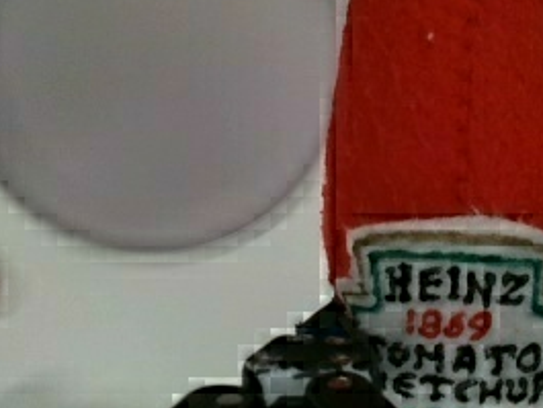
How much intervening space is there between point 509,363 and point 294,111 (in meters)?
0.32

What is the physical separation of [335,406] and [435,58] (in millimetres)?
75

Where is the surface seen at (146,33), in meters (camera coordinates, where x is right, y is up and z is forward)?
(-0.087, 0.119, 0.456)

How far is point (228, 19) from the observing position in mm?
449

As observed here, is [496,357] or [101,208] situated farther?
[101,208]

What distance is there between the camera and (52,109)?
1.518 feet

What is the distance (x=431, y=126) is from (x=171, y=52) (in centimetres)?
34.9

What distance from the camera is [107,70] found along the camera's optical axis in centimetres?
45.7

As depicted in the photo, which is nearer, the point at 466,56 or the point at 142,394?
the point at 466,56

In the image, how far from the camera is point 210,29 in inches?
17.72

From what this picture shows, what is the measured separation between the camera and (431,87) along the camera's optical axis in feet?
0.43

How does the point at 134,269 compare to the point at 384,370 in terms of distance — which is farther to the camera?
the point at 134,269

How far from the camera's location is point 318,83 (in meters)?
0.43

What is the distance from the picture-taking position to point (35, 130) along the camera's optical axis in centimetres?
46.5

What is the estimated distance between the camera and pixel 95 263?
0.45 m

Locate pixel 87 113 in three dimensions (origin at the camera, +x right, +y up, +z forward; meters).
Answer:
(-0.127, 0.063, 0.457)

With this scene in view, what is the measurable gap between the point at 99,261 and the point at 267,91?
0.535ft

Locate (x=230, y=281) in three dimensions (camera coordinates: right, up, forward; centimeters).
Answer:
(-2.7, -5.3, 43.1)

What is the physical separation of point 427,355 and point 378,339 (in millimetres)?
11

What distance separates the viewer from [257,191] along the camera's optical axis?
435 mm

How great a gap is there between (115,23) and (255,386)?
397 millimetres
